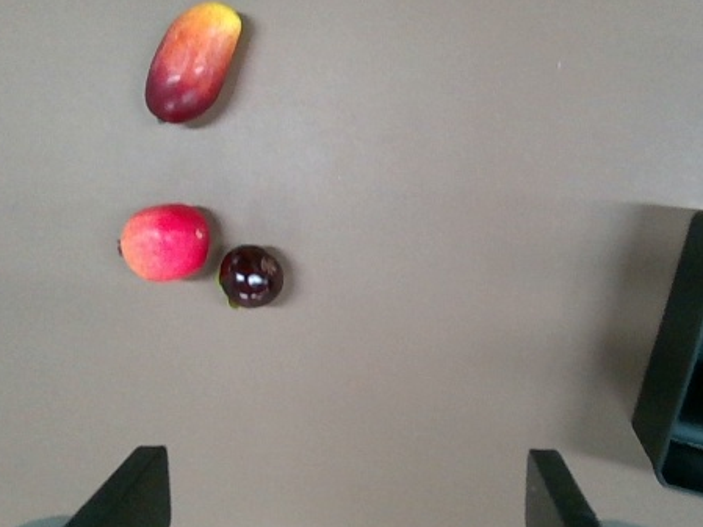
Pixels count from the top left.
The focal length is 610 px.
How far is pixel (221, 75) from where the picture was taken?
A. 22.1 inches
B. 47.5 inches
C. 10.3 inches
D. 4.8 inches
Answer: A. 22.1 inches
Any idea how far pixel (612, 322) is from pixel (628, 426)?
A. 2.3 inches
B. 4.1 inches
C. 1.3 inches
Answer: B. 4.1 inches
Can you tell how far pixel (218, 244) is from the camera?
A. 24.3 inches
B. 12.3 inches
Answer: A. 24.3 inches
What's the distance to pixel (404, 144) from the camera position?
A. 36.6 inches
B. 22.8 inches
Answer: B. 22.8 inches
So how far away from us is pixel (612, 322) in this picture?
A. 11.6 inches
B. 22.4 inches
Answer: B. 22.4 inches
